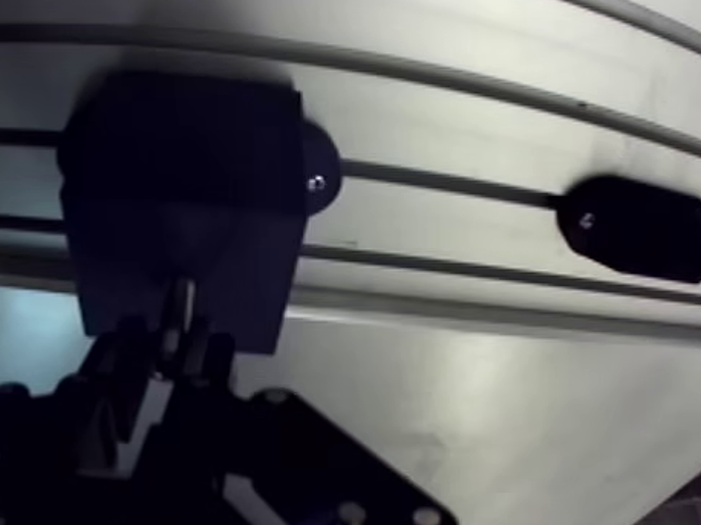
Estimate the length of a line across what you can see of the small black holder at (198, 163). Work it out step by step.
Real size ≈ 7.4 cm
Opposite edges: (62, 196), (306, 223)
Size in the image = √((306 - 62)² + (223 - 196)²) = 245 px
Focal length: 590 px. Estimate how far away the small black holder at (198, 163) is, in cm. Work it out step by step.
Distance from the camera = focal length × real size / size in the image = 590 × 7.4 / 245 = 17.8 cm
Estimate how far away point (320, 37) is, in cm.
20.4
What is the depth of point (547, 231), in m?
0.27
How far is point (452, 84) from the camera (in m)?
0.22
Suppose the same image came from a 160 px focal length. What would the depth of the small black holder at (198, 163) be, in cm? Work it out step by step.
Distance from the camera = focal length × real size / size in the image = 160 × 7.4 / 245 = 4.8 cm
